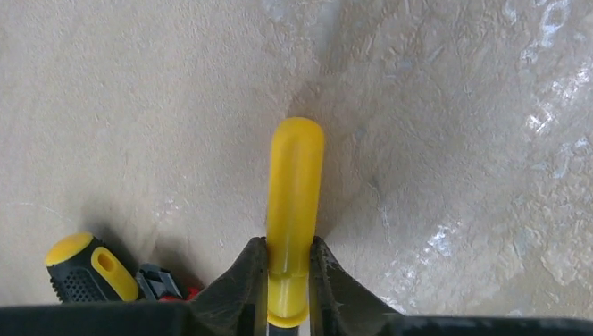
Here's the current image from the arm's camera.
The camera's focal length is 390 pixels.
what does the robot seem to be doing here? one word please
grasping
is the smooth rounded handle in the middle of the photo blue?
no, it's yellow
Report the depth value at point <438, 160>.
approx. 13.1 cm
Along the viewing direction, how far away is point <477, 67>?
approx. 11.7 cm
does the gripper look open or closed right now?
it looks closed, or nearly so, around the handle.
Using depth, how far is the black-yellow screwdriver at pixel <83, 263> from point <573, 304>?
approx. 19.2 cm
